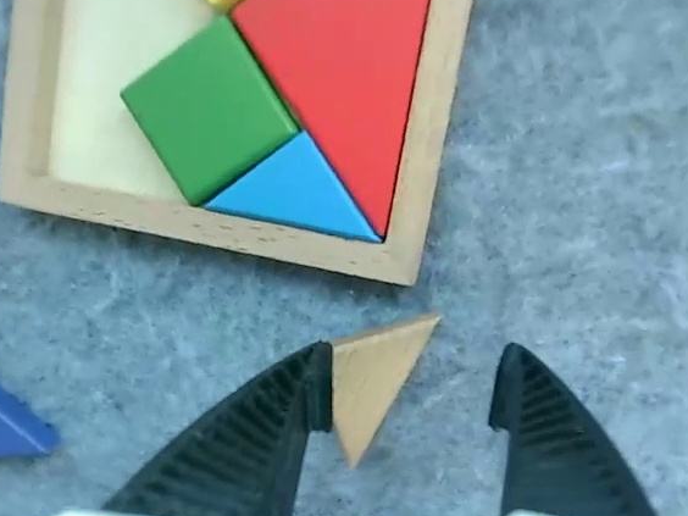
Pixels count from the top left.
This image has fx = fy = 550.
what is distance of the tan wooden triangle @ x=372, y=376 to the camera 142 millimetres
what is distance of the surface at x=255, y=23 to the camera 137 millimetres
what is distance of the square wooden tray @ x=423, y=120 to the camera 133 millimetres
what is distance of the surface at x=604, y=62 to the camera 130 millimetres
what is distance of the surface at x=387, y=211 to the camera 137 millimetres
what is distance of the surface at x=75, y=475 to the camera 172 millimetres
